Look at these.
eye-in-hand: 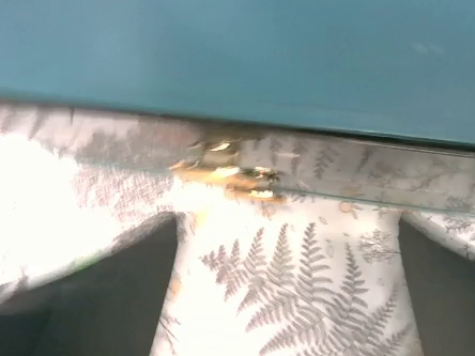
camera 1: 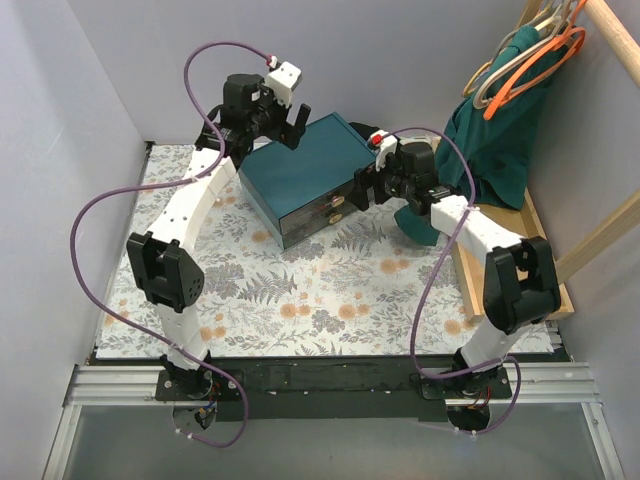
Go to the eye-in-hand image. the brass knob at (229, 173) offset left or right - 2.7 centimetres to the left.
